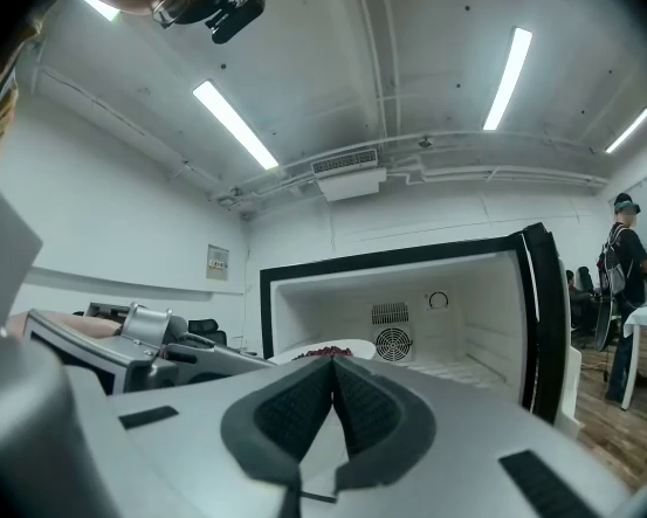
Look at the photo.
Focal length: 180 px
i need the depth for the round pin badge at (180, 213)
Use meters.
round pin badge not found
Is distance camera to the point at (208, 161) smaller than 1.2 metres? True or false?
false
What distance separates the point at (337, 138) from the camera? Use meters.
2.2
